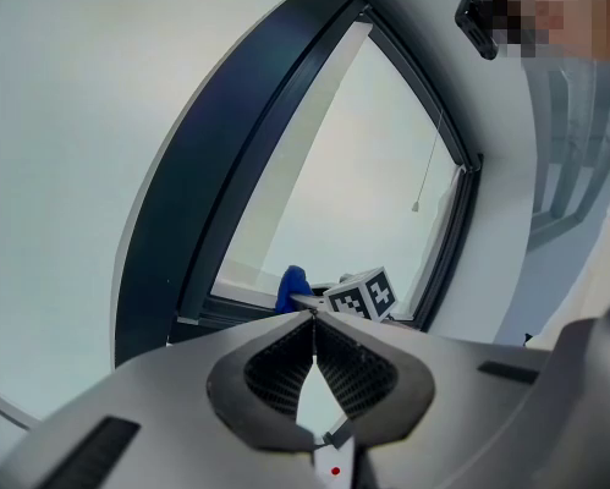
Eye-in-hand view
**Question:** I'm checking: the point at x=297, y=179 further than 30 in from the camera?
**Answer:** no

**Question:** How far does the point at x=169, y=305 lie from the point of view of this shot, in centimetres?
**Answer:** It's 20.4 cm away.

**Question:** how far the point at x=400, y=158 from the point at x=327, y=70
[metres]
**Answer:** Estimated: 0.318 m.

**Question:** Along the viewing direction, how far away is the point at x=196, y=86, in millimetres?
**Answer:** Close to 196 mm.

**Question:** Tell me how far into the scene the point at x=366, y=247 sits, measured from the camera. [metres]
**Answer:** It's roughly 0.493 m from the lens.

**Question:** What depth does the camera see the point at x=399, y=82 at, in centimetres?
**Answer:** 39.0 cm from the camera.

